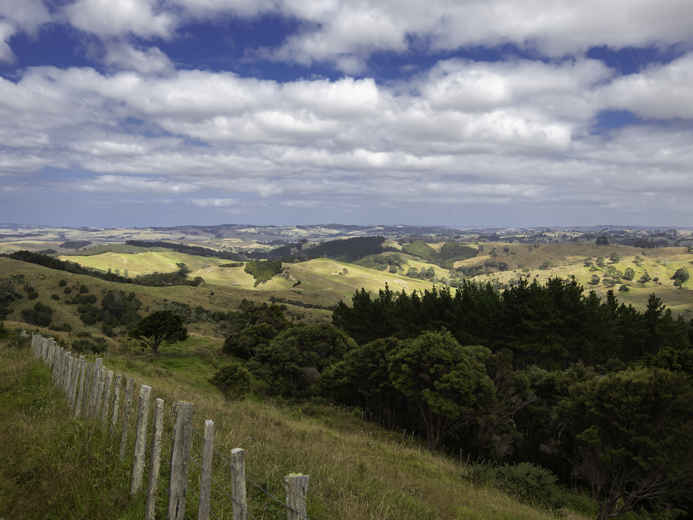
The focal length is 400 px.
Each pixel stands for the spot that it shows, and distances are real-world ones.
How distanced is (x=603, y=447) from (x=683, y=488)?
4.05 meters

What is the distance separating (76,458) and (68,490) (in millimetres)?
848

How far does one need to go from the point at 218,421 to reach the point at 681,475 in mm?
23069

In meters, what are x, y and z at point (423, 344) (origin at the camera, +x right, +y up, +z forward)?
(5.91, -6.54, 31.01)

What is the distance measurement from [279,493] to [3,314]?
84.2 meters

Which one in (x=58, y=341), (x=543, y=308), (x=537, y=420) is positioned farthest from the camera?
(x=543, y=308)

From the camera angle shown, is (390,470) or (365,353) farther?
(365,353)

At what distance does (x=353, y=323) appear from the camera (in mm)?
64714

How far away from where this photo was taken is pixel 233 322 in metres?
76.9

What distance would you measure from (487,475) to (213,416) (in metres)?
11.3

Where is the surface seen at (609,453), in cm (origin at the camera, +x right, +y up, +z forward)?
(1435, -1057, 2218)

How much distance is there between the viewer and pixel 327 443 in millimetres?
13090

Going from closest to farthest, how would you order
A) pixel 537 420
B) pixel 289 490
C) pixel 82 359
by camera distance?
pixel 289 490 → pixel 82 359 → pixel 537 420

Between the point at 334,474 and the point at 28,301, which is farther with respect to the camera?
the point at 28,301

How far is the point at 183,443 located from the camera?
511 cm

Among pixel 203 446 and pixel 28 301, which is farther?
pixel 28 301

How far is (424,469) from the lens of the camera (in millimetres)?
14260

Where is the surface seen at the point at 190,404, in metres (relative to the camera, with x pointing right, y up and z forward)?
(-2.03, -1.89, 5.18)

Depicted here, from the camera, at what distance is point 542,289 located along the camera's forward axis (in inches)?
2143

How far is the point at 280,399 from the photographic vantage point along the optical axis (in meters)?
34.6

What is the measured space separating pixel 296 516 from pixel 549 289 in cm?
5698

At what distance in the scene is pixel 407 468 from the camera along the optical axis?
13.7m

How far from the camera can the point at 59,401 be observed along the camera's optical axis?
9.92 metres
